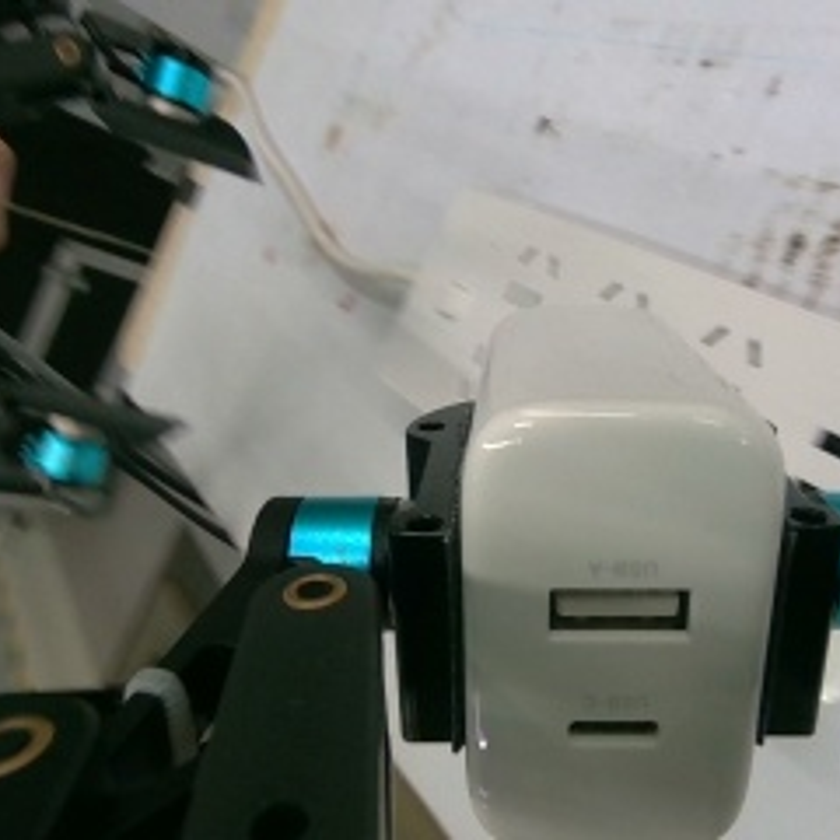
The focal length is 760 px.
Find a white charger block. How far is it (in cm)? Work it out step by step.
Pixel: (624, 481)
Edges: (463, 572), (775, 572)
Size in the image = 775 − 463 = 312 px
Actual size ≈ 3.1 cm
Depth = focal length × actual size / size in the image = 760 × 3.1 / 312 = 7.6 cm
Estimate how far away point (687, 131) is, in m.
0.276
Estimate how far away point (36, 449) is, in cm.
19.7
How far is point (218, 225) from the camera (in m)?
0.512
